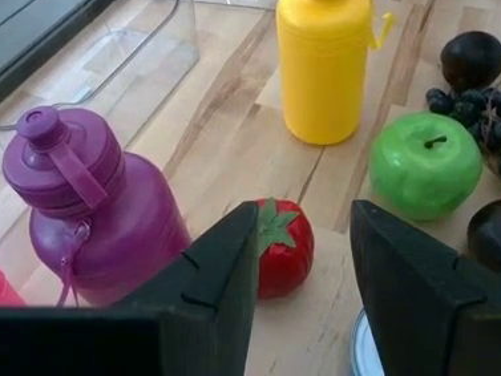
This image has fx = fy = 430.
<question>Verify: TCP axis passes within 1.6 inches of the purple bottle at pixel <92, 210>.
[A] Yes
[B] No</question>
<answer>[B] No</answer>
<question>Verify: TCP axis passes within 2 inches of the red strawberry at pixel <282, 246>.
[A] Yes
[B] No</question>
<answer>[B] No</answer>
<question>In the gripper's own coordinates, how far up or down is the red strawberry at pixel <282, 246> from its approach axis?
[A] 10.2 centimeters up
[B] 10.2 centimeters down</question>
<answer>[B] 10.2 centimeters down</answer>
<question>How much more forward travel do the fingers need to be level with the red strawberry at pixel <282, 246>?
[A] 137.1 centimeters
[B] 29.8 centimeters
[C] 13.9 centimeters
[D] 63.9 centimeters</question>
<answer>[C] 13.9 centimeters</answer>
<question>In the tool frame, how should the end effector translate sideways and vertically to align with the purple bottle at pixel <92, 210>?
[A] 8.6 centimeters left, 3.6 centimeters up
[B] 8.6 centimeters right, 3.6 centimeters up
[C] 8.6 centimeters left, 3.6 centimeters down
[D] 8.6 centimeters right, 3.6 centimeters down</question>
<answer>[C] 8.6 centimeters left, 3.6 centimeters down</answer>
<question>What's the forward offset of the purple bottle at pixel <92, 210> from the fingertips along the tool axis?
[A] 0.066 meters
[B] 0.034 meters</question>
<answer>[A] 0.066 meters</answer>
